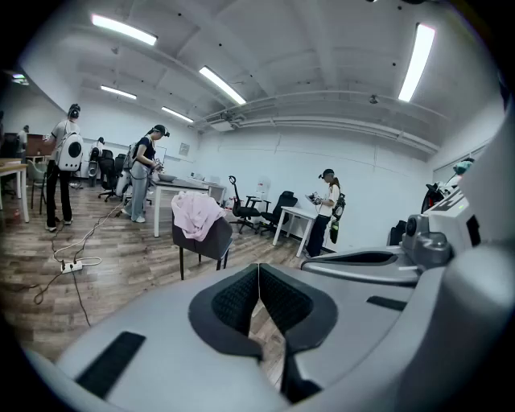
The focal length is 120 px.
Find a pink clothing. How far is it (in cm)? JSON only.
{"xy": [195, 211], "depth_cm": 53.1}
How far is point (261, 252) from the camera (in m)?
1.78
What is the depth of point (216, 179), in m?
3.73
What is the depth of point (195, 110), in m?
3.61
